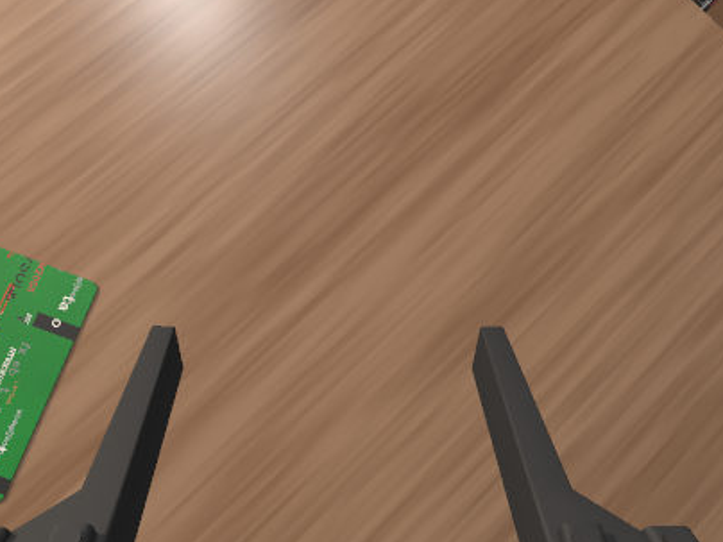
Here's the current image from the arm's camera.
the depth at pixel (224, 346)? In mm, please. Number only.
222
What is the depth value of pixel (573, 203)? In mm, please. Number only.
247
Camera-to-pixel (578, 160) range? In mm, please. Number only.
250
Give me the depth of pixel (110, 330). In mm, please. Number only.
218
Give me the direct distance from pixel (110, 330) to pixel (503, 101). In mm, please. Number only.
189
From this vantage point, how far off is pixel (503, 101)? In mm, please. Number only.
250
